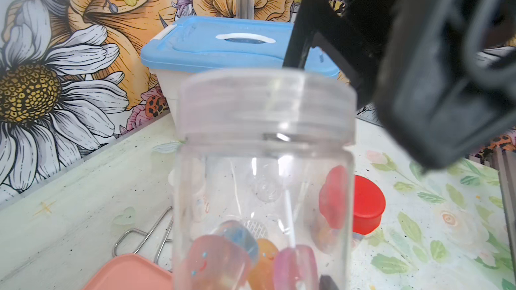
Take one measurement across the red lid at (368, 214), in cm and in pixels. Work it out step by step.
Physical size ≈ 6.4 cm
Opposite edges: (368, 233), (370, 181)
Size in the image = √((370 − 368)² + (233 − 181)²) = 52 px
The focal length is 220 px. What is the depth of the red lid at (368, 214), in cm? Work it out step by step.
Depth = focal length × physical size / size in the image = 220 × 6.4 / 52 = 27.1 cm
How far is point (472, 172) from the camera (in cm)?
47.3
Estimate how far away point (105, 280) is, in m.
0.30
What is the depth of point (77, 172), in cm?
43.6
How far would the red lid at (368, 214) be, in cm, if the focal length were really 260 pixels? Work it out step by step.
Depth = focal length × physical size / size in the image = 260 × 6.4 / 52 = 32.0 cm
